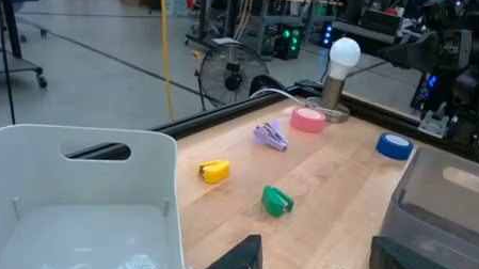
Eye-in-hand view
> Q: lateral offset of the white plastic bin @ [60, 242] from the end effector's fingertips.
Just about 197 mm left.
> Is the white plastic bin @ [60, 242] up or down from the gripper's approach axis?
Go down.
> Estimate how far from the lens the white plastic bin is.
I'd estimate 286 mm.
